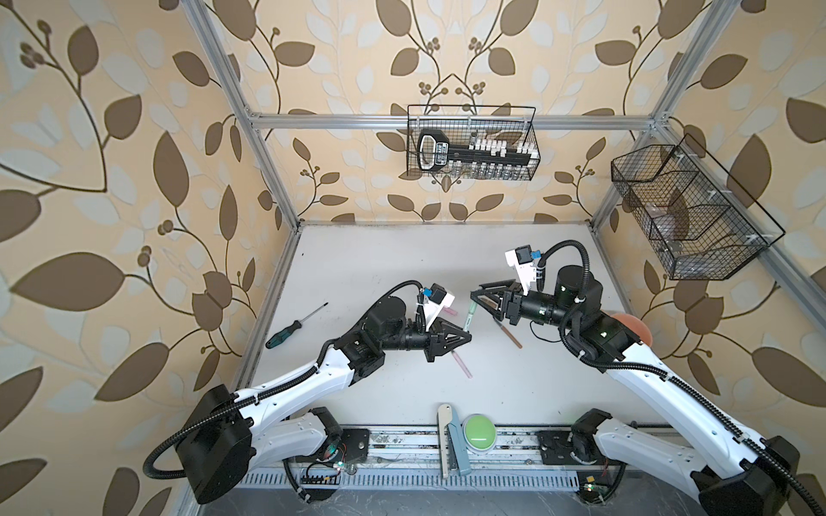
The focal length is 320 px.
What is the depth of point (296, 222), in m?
1.245
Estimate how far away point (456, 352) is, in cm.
90.4
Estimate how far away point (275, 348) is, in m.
0.913
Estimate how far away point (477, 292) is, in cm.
63.7
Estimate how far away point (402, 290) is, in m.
0.712
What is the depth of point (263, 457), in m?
0.499
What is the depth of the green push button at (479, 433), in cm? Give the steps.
Endpoints: (463, 433), (495, 433)
Actual span ≈ 7.7 cm
Span in pixels = 495 - 463 = 32 px
Distance = focal length × actual span / span in pixels = 320 × 7.7 / 32 = 77.0 cm
